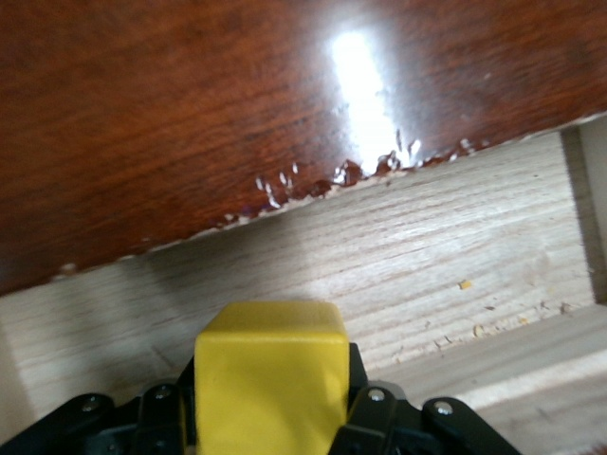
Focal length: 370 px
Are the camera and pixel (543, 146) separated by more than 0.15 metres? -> Yep
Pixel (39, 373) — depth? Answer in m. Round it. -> 0.18 metres
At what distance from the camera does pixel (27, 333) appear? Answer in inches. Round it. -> 7 inches
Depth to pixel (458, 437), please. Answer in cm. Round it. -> 9 centimetres
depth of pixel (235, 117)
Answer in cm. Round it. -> 9 centimetres
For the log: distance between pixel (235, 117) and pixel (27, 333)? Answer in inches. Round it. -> 7 inches
